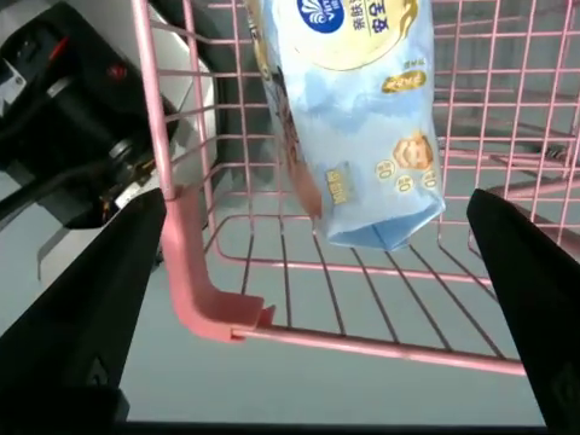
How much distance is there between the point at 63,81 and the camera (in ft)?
2.437

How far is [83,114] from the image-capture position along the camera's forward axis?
0.750 metres

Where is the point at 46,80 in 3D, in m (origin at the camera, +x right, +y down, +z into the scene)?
(-0.467, -0.263, 0.748)

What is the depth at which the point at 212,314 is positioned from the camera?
0.225m

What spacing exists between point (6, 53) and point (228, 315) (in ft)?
2.570

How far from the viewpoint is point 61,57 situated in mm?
729

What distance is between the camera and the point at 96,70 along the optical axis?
73.5 cm

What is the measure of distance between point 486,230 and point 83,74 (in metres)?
0.809

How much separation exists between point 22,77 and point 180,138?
1.125 feet

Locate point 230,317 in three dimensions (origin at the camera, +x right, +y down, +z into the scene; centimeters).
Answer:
(-3.5, 5.7, 22.7)

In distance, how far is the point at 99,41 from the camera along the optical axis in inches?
27.99

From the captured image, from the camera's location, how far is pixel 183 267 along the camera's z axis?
0.691ft

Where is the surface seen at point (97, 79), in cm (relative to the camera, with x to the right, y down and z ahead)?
(-36.6, -26.2, 74.3)

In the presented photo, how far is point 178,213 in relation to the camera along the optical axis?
200 mm

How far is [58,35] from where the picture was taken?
712 millimetres
